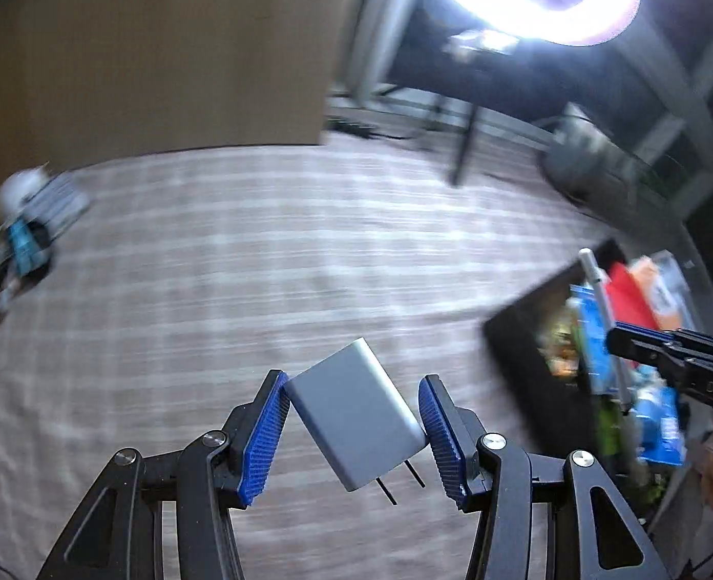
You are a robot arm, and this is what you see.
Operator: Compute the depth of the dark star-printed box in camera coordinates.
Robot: not in the image
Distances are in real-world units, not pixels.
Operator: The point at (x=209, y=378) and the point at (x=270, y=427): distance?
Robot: 17.2 centimeters
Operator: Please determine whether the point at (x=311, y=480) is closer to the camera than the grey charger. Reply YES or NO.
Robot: NO
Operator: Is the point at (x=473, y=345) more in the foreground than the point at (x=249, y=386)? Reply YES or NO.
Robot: NO
